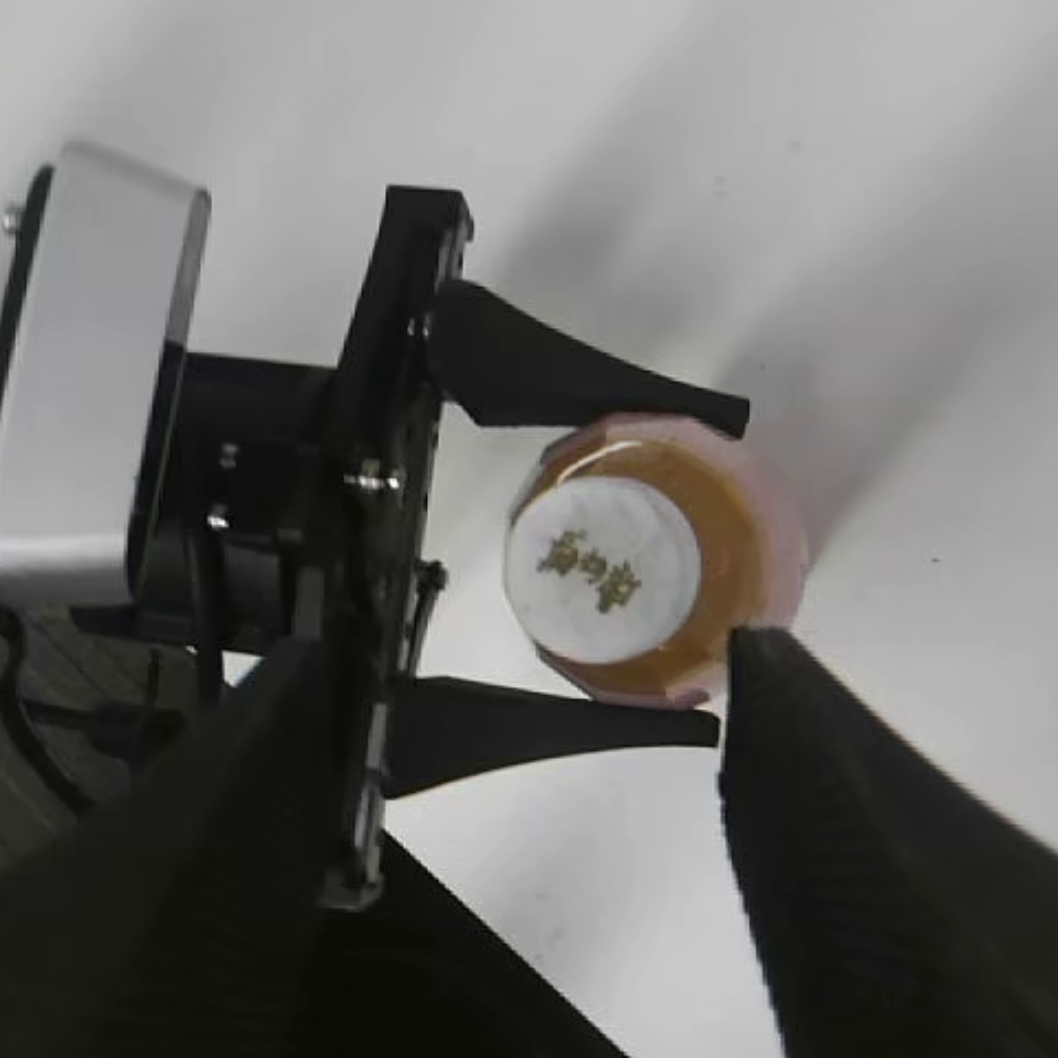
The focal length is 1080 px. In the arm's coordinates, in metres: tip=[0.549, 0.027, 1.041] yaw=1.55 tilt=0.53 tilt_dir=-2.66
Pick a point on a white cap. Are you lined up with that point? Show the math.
White cap: at (602, 549)
Going straight down, the gripper lands at: (608, 660)
Error right in the image: about -0.001 m
Error up in the image: about 0.017 m
Image right, in the arm's axes = (cos(yaw), sin(yaw)) = (cos(1.55), sin(1.55)) = (0.021, 1.000)
Image up, in the arm's axes = (-sin(yaw), cos(yaw)) = (-1.000, 0.021)
Move = error right * image right + error up * image up = -0.001 * (0.021, 1.000) + 0.017 * (-1.000, 0.021) = (-0.017, -0.001) m
Target = tip + move = (0.549, 0.027) + (-0.017, -0.001) = (0.532, 0.026) m
Distance to move = sqrt((-0.017)^2 + (-0.001)^2) = 0.017 m
Lined up (within 0.02 m)? 0.017 < 0.02, so yes
